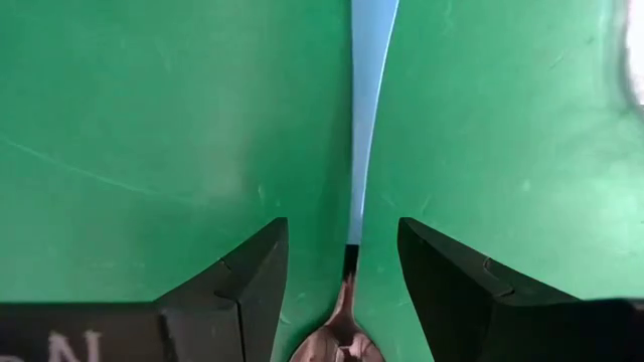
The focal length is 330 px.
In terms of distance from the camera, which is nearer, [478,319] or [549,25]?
[478,319]

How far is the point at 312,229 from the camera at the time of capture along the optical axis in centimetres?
12.3

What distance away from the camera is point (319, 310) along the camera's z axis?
0.12m

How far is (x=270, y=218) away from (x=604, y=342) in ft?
0.32

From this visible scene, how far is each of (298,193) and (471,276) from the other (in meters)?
0.07

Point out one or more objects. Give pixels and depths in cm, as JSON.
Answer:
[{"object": "metal bowl", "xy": [337, 337], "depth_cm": 12.1}, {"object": "light-blue spoon handle", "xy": [367, 91], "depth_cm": 12.1}]

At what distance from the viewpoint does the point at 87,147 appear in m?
0.11

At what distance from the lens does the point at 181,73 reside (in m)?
0.12

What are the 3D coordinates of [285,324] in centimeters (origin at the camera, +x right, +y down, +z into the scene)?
(-1.3, 5.4, 12.1)

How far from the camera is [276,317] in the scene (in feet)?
0.29

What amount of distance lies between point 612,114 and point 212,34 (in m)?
0.17

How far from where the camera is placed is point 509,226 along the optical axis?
0.13m

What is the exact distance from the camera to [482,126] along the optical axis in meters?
0.13

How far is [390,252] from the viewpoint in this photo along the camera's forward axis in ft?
0.41

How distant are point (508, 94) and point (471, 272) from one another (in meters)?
0.09

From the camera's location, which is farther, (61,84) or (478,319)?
(61,84)

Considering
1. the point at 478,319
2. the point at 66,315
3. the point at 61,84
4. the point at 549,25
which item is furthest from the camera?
the point at 549,25

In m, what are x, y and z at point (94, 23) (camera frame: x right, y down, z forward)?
(-0.079, -0.055, 0.114)
